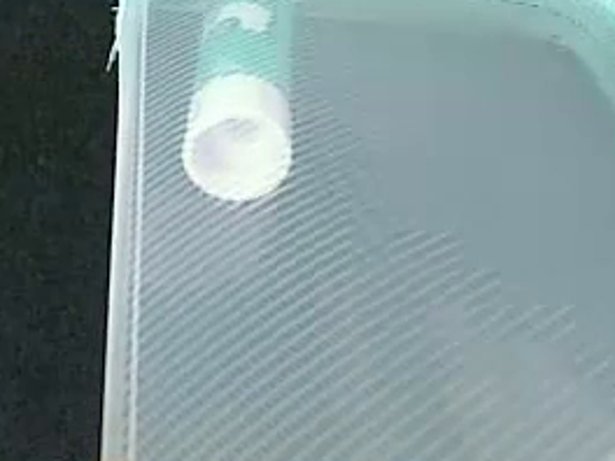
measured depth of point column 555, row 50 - 276 millimetres.
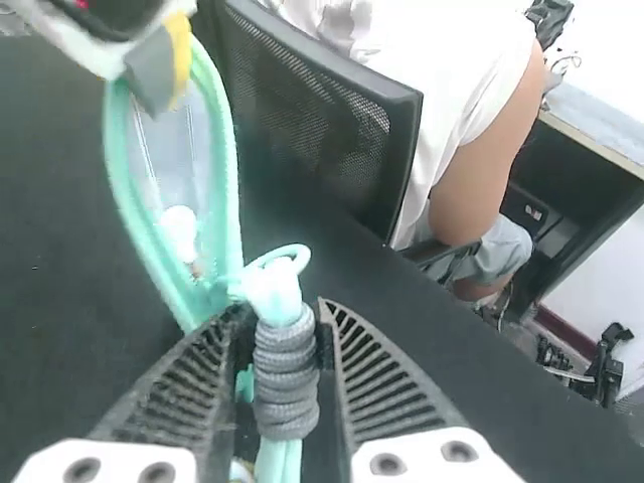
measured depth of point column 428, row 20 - 455 millimetres.
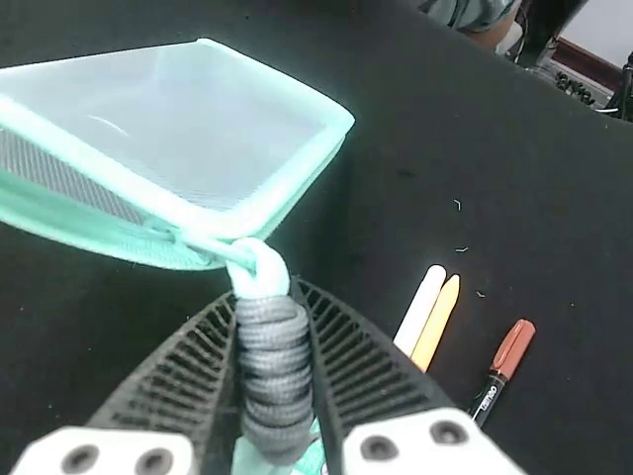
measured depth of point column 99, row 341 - 231 millimetres.
